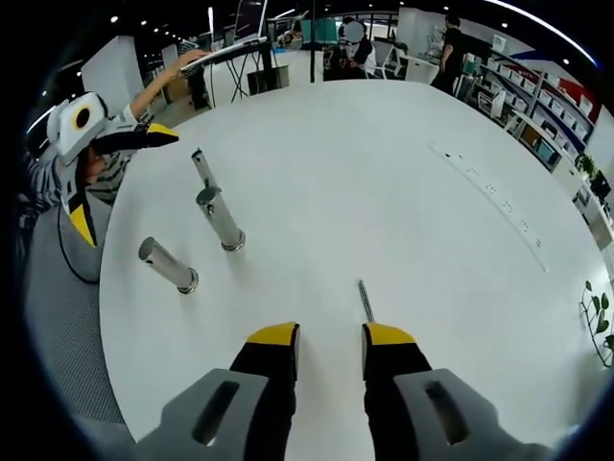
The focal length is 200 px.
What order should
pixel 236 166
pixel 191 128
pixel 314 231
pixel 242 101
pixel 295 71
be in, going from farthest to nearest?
pixel 295 71
pixel 242 101
pixel 191 128
pixel 236 166
pixel 314 231

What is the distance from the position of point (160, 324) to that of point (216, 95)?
2.00 meters

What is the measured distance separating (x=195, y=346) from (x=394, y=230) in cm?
21.4

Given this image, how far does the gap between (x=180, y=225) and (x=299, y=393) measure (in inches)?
8.37

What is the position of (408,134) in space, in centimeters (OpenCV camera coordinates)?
(16.1, -17.9, 30.9)

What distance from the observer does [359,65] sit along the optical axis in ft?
5.20

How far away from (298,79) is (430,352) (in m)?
2.13

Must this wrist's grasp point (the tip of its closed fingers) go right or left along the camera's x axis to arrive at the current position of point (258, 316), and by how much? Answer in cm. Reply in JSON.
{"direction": "left", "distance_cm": 5.2}

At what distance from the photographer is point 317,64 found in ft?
4.78

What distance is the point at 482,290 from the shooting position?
0.494 feet

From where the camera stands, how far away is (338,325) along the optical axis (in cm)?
14.4

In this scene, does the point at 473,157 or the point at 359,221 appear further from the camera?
the point at 473,157

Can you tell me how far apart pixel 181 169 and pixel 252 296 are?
25.3 centimetres

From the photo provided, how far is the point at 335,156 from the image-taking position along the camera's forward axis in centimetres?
26.1

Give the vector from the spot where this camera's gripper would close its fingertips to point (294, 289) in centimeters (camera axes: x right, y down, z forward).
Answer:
(-2.4, -1.7, 3.5)

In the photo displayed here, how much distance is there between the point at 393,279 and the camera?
0.16 m

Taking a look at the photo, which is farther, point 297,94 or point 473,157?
point 297,94

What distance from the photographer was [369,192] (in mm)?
221

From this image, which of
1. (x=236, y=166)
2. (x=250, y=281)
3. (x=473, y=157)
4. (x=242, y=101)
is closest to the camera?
(x=250, y=281)

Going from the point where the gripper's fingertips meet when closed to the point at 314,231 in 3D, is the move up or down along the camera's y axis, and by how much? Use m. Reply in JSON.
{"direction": "up", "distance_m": 0.064}

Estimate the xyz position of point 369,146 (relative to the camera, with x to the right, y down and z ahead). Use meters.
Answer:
(0.076, -0.132, 0.278)

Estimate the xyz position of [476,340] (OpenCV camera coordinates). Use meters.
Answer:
(0.144, 0.096, 0.124)

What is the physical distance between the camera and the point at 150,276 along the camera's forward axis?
6.35 inches

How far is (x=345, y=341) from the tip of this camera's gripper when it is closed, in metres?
0.03

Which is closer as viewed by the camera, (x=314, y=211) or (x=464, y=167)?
(x=314, y=211)

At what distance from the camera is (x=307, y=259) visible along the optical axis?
6.90 inches

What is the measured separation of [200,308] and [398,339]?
15.7 cm
